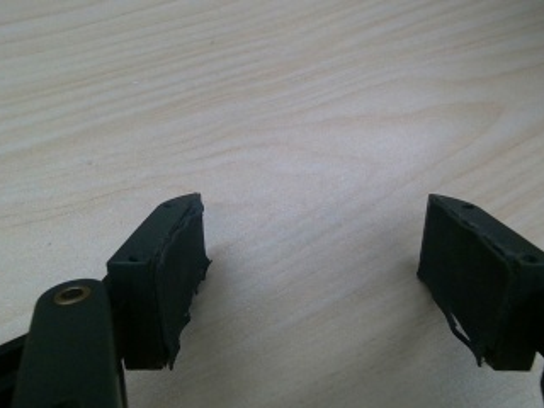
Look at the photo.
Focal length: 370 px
Using depth, how far is the spot at column 342, row 352 from the spot at column 439, row 259?
36 millimeters.
Compared to the spot at column 194, row 300, how much farther from the lens is the spot at column 311, row 63?
45 millimeters.
How far is the spot at column 459, row 116 located from the spot at column 311, row 63?
61 millimeters.
I'd like the distance from the camera to the spot at column 459, row 116.
136 millimeters.
